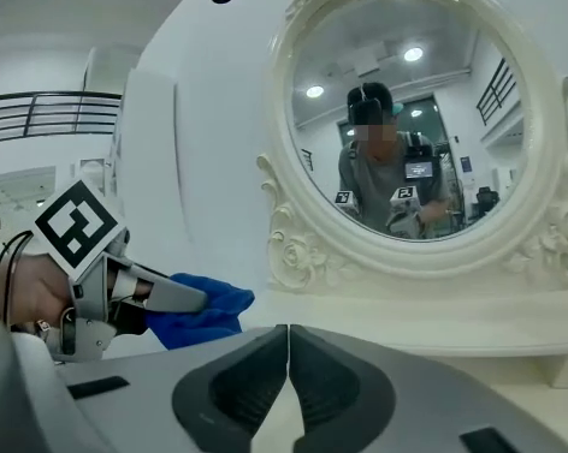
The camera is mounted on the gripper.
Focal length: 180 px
Please tell me the depth of pixel column 312, row 182 as seen from the camera. Measure in centimetres.
34.7 centimeters
Can you tell how far pixel column 285, row 274 is from the camera? Measure in centimetres.
40.1 centimeters
Is pixel column 132, row 227 less than 30 centimeters away from where the picture was taken? (Y/N)
N
depth of pixel column 398, row 275
Measure in centimetres.
25.5 centimeters
